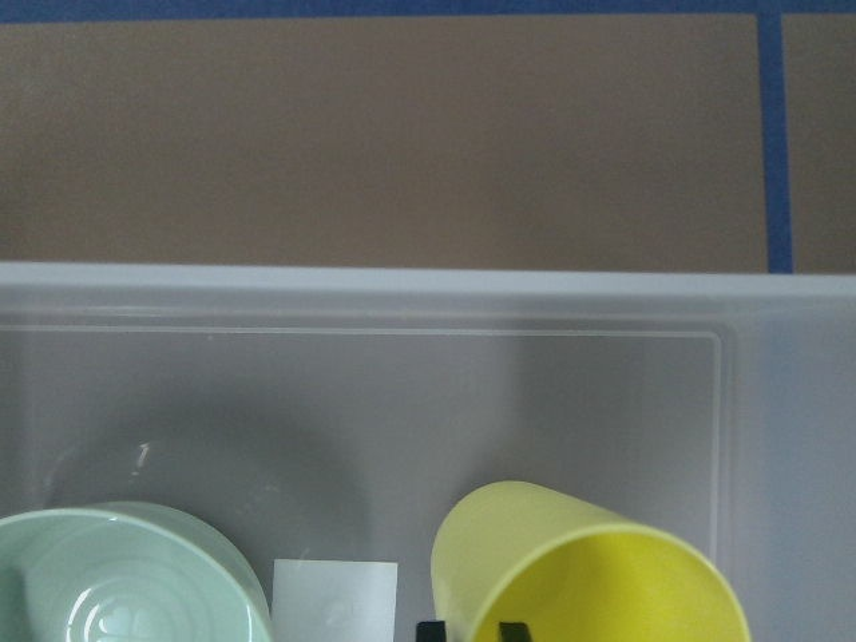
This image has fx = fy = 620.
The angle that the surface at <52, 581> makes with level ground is 4°.
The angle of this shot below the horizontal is 86°.
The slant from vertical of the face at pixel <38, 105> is 90°.
